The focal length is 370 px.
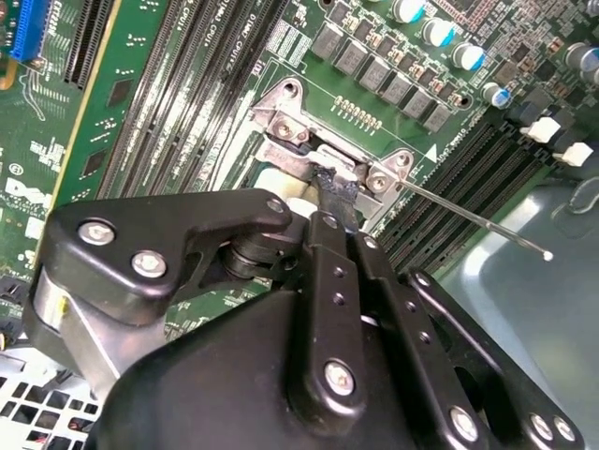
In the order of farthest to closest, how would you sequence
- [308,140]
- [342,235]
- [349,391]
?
[308,140] > [342,235] > [349,391]

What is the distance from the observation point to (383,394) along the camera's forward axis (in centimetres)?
7.4

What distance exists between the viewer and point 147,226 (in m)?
0.079

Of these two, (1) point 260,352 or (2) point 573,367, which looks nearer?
(1) point 260,352

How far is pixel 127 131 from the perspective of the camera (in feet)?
0.470

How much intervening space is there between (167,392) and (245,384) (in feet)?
0.043

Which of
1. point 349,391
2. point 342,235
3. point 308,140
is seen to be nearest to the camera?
point 349,391

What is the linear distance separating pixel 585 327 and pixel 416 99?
0.102 meters

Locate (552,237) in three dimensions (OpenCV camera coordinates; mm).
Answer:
(109, 6, 157)

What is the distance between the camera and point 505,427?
81 millimetres

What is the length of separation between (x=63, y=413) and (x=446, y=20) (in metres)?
0.306

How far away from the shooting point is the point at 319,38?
0.125m

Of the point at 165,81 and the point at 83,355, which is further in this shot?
the point at 165,81

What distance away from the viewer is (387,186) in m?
0.159

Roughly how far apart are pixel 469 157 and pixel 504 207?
36 millimetres

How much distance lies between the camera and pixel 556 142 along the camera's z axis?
13.9cm

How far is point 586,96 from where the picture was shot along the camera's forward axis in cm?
14.6

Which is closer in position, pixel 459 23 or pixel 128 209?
pixel 128 209

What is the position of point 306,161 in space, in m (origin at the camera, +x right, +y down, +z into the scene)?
(0.003, -0.024, 0.148)

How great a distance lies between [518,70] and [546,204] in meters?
0.062

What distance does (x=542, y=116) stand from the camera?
0.445 ft

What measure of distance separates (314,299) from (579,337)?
0.112 meters

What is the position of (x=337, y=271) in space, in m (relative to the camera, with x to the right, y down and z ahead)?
(0.010, 0.012, 0.095)
